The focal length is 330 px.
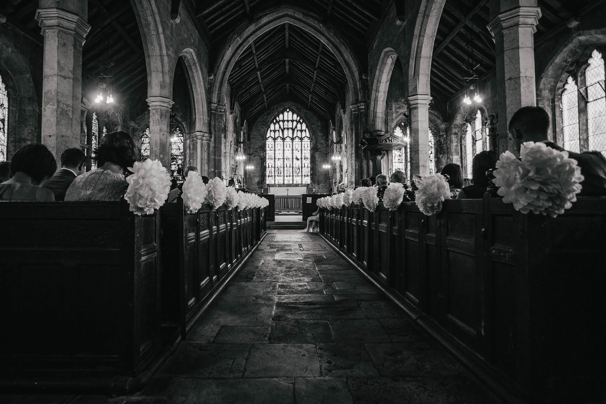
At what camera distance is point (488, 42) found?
9086mm

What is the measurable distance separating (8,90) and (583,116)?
14.6 m

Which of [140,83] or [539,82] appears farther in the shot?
[140,83]

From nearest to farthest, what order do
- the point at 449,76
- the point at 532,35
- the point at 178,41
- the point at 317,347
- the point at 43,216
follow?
the point at 43,216
the point at 317,347
the point at 532,35
the point at 178,41
the point at 449,76

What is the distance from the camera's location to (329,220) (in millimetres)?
8242

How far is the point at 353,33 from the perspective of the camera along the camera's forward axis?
11.4m

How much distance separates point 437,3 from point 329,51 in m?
7.18

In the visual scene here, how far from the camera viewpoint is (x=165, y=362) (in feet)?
6.29

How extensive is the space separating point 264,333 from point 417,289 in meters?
1.25

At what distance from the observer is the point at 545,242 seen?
140 cm

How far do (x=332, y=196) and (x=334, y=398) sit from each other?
6501mm

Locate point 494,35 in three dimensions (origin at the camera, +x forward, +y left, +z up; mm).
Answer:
(4168, -2386, 2086)

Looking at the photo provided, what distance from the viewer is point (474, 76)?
870 centimetres

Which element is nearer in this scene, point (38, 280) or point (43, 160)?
point (38, 280)

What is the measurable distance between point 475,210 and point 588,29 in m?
8.94

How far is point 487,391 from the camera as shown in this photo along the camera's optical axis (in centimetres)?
158

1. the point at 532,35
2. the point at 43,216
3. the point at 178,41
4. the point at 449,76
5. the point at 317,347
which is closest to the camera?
the point at 43,216

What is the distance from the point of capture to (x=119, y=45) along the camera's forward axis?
32.9 ft

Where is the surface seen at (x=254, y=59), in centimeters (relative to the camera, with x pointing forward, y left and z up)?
(1438, 211, 614)

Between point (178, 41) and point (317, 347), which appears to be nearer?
point (317, 347)

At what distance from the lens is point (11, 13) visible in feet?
25.3

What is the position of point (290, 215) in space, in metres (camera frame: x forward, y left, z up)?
(15.95, 0.62, -0.67)

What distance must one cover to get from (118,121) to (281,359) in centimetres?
1407
